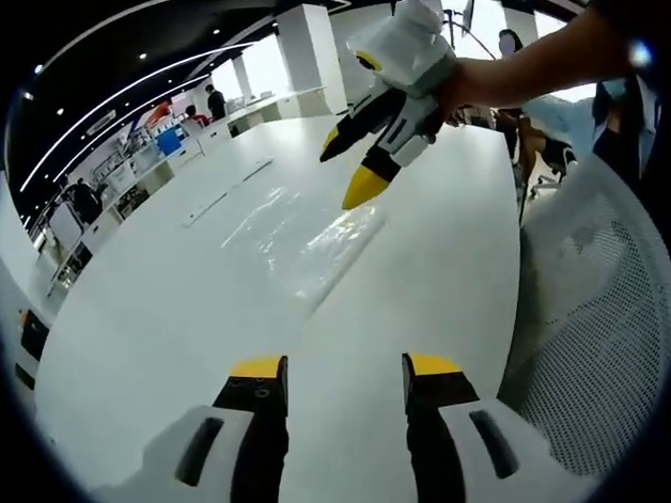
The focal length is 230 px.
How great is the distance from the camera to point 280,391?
0.252 ft

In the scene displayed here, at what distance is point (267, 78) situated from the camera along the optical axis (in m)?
4.017

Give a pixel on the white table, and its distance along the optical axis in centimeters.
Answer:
(166, 315), 26.3 centimeters

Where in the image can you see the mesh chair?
(593, 326)

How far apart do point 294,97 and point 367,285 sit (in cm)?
373.3

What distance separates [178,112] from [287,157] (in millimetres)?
5667

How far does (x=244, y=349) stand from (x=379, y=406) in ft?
0.486

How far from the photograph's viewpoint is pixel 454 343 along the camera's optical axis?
17.5 centimetres

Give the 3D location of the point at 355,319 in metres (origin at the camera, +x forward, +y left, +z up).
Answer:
(0.216, -0.019, -0.067)

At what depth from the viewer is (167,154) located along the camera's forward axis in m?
1.767

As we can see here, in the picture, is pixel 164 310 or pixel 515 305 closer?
pixel 515 305

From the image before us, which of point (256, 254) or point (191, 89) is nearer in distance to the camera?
point (256, 254)

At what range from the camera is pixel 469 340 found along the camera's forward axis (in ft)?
0.566

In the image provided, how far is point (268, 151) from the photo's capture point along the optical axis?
0.684m

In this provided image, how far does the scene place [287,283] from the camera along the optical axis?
26.5cm

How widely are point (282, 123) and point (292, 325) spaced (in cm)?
113.3

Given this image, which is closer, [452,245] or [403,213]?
[452,245]

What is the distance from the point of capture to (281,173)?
19.93 inches

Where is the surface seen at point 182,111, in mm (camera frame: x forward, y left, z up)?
(3709, 3718, 3354)
